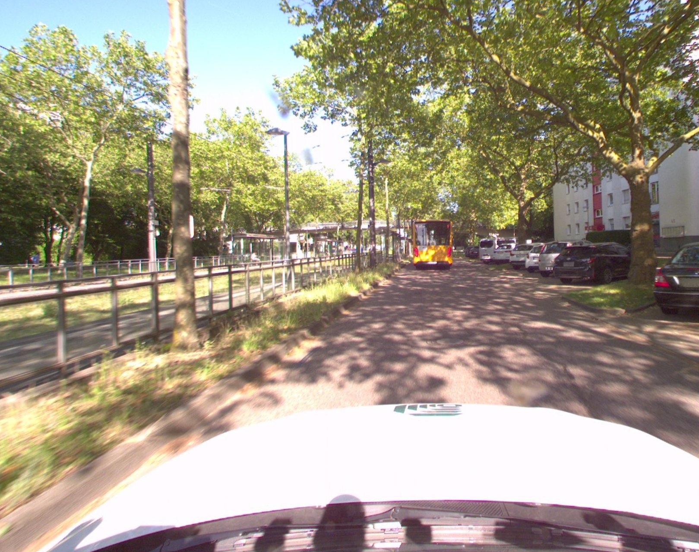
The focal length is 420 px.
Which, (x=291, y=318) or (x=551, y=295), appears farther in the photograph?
(x=551, y=295)

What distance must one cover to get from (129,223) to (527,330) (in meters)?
53.3

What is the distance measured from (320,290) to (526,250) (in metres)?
15.2

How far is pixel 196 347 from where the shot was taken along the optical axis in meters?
5.80

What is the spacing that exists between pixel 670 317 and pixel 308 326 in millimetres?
6750

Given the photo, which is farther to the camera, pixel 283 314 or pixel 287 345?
pixel 283 314

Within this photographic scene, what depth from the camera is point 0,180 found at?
40.6 meters

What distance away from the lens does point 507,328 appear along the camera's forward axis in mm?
7228

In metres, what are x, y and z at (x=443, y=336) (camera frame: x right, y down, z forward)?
(1.61, 0.99, 6.91)

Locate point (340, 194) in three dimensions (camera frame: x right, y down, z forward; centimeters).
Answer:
(-74, -1056, 5554)

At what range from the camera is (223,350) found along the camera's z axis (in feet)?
19.3

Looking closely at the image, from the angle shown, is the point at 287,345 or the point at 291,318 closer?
the point at 287,345

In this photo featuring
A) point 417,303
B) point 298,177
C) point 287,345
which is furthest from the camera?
point 298,177

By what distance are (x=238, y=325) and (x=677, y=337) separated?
7251mm

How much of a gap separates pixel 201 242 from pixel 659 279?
8260 cm

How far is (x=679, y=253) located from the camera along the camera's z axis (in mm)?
7029

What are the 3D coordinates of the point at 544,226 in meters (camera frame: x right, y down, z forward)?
(36.49, -8.97, 72.44)

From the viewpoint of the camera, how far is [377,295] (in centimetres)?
1304

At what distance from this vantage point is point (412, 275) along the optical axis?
21.7m

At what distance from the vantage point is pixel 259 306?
363 inches

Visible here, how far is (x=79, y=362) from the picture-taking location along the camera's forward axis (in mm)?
5310

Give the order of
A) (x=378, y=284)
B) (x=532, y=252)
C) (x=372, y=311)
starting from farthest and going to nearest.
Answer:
(x=532, y=252) > (x=378, y=284) > (x=372, y=311)

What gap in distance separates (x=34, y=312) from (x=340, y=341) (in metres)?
9.70
